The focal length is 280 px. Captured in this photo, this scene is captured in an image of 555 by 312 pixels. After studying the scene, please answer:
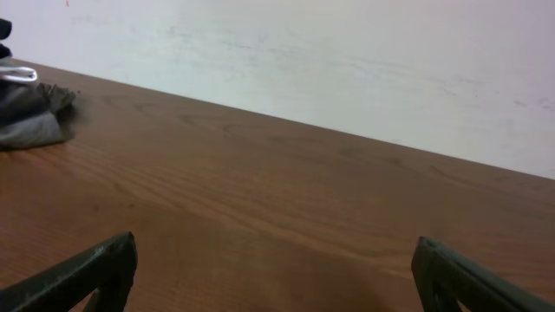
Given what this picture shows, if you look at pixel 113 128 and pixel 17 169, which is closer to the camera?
pixel 17 169

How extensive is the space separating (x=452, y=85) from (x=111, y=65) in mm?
761

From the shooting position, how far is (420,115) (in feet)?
1.817

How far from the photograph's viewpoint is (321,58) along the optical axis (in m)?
0.555

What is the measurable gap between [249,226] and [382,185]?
234 mm

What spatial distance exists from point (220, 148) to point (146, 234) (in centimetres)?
21.1

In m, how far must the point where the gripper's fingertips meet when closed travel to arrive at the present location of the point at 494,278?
0.060

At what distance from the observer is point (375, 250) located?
0.329 metres

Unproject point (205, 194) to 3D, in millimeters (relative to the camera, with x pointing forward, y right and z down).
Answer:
(378, -94, 53)

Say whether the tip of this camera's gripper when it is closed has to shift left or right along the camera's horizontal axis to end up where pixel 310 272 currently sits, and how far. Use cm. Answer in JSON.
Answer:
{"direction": "right", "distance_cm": 3.7}

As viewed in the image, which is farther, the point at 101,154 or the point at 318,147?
the point at 318,147

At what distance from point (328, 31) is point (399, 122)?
9.05 inches

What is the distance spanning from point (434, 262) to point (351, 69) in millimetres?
518

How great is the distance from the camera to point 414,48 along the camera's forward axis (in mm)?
505

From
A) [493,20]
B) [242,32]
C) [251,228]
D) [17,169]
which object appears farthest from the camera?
[242,32]

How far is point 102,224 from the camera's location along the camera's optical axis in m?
0.312

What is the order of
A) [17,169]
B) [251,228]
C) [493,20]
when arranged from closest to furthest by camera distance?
[251,228] < [17,169] < [493,20]

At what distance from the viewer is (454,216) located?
0.404 meters

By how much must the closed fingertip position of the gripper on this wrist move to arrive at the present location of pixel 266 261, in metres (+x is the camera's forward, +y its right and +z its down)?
(0.202, -0.009, 0.078)

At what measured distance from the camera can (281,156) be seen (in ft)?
1.609

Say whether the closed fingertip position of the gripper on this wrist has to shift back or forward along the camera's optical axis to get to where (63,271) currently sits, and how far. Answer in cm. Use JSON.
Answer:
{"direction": "back", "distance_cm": 2.7}

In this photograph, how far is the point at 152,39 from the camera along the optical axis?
63.2 cm

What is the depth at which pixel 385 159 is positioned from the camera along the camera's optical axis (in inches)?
20.79

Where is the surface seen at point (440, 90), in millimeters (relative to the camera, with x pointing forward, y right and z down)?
(524, 311, -120)

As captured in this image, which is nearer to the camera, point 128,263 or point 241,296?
point 128,263

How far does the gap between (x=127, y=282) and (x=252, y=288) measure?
0.201 m

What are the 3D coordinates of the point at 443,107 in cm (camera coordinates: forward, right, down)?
(53.6, 32.3, -9.2)
